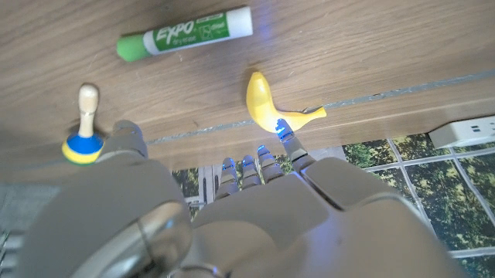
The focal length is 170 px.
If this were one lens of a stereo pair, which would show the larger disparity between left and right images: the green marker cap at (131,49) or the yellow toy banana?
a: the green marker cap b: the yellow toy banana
a

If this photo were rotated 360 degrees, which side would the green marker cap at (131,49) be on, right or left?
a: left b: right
a

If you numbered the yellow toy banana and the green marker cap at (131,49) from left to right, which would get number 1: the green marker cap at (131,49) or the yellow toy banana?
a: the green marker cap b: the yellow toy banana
a

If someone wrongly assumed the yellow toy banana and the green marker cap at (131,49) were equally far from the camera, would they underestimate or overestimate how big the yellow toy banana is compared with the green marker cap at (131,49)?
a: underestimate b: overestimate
a

